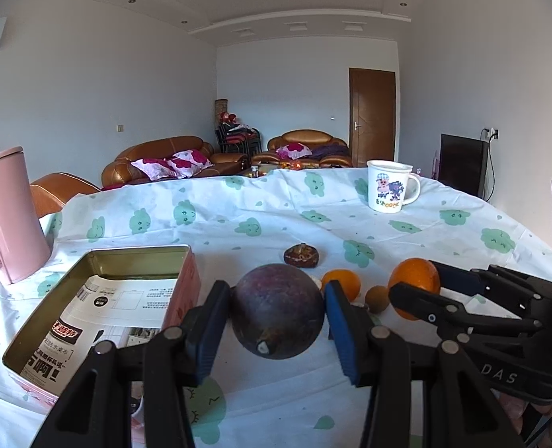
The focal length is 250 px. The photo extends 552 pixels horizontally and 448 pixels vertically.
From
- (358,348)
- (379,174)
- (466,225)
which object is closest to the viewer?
(358,348)

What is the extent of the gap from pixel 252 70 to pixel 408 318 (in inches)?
194.59

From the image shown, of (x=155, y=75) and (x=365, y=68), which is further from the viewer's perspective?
(x=365, y=68)

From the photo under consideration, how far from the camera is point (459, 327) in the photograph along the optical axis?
0.09 metres

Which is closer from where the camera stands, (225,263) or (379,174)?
(225,263)

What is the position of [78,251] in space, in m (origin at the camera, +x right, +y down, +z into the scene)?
(-0.332, 0.046, 0.308)

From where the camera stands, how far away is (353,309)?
91 mm

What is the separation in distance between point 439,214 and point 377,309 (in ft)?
1.03

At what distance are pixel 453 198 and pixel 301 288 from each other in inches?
18.74

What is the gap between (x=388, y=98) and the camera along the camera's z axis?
12.026 ft

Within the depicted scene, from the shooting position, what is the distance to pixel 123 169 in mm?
2170

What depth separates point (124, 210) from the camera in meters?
0.41

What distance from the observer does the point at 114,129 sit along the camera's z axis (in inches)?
88.99

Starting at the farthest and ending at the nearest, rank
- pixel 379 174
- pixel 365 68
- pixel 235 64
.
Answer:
1. pixel 235 64
2. pixel 365 68
3. pixel 379 174

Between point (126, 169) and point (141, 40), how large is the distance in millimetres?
1934

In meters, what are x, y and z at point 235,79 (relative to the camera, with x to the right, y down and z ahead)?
(-0.804, -2.851, 4.155)

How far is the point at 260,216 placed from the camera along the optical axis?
0.44 meters

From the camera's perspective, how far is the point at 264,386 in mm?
146

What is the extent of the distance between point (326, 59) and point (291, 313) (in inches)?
187.62

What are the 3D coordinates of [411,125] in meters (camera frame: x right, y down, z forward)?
(2.170, -1.587, 3.241)

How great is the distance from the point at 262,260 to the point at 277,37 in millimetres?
4875

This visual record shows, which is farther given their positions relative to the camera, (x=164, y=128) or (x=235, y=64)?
(x=235, y=64)

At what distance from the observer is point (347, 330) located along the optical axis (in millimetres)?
79
